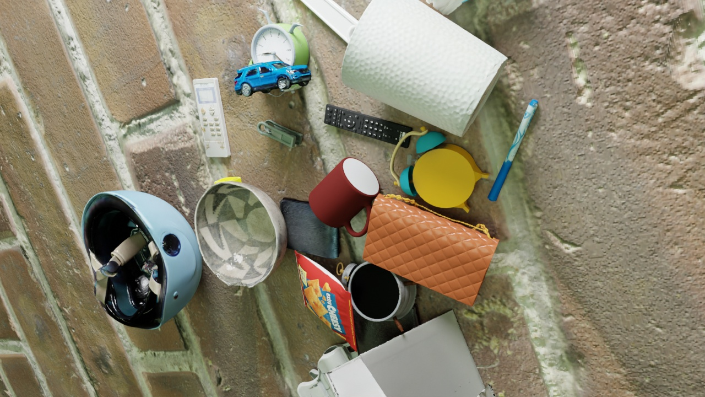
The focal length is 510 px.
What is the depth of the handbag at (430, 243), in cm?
71.3
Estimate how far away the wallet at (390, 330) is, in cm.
82.6
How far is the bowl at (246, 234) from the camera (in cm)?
84.1
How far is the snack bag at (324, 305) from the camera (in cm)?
83.2
